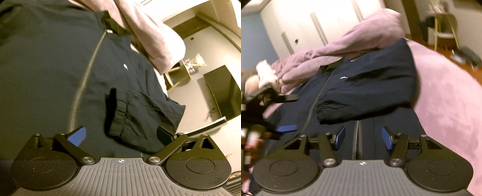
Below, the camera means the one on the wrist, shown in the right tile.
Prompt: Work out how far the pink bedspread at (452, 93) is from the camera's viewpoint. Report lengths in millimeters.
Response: Close to 186mm.

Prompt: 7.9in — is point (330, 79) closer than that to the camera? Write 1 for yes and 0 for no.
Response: 0

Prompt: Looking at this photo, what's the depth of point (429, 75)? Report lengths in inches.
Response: Roughly 10in.

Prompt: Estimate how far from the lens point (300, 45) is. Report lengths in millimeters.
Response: The camera is 1814mm from point (300, 45).

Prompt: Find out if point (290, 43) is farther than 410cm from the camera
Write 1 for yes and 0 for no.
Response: 0

